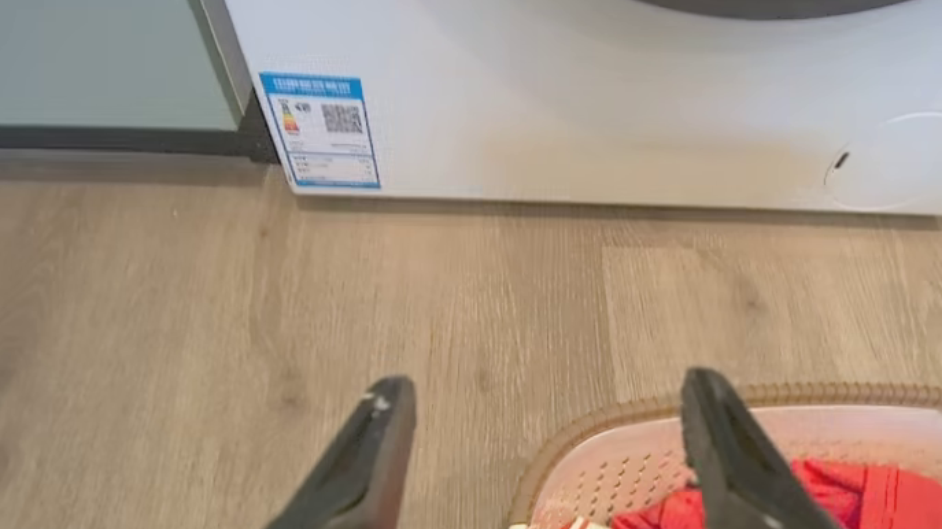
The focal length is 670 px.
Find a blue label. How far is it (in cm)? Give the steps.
Location: (322, 129)
Opposite edges: (278, 139), (367, 121)
Apparent size = sqrt((367 - 278)^2 + (139 - 121)^2) = 91 px
Actual size: about 7.0 cm
Depth = focal length * actual size / apparent size = 670 * 7.0 / 91 = 51.5 cm
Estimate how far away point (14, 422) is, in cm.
46.6
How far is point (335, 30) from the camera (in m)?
0.419
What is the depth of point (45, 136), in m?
0.506
